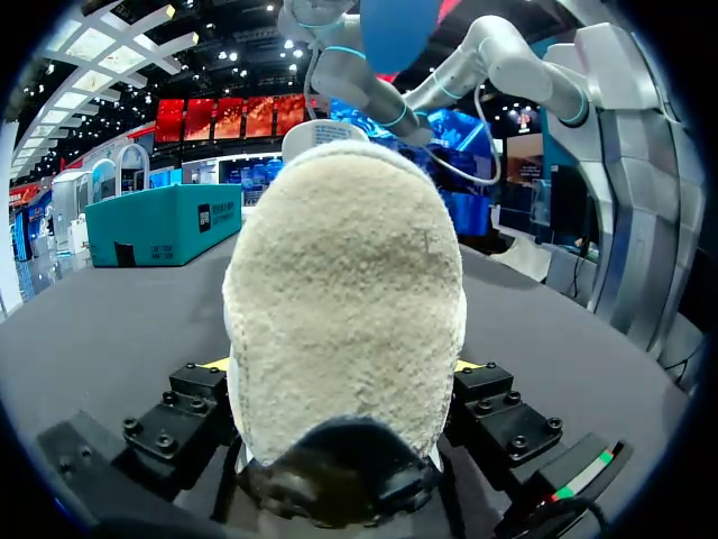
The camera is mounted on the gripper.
Q: Estimate how far from the lens the point at column 471, row 120 is. Report lengths in m. Just the number.
A: 2.28
Q: Distance from the point at column 471, row 120 to the point at column 495, row 120, in m? Just the number.
A: 2.30
Q: What distance is there between the point at column 479, row 314 and the point at column 530, row 254, in m? Just the number.
A: 1.95
Q: What distance is the point at column 543, row 188 from the camera at, in m? Just the number.
A: 1.65
Q: The point at column 479, row 314 is it farther from camera than the point at column 495, row 120?
A: No
Q: What depth does the camera see the point at column 530, row 254 at, in m? Just the number.
A: 1.60
Q: Distance of the point at column 226, row 177 relative to the point at column 513, row 202, in m? Just the number.
A: 5.95
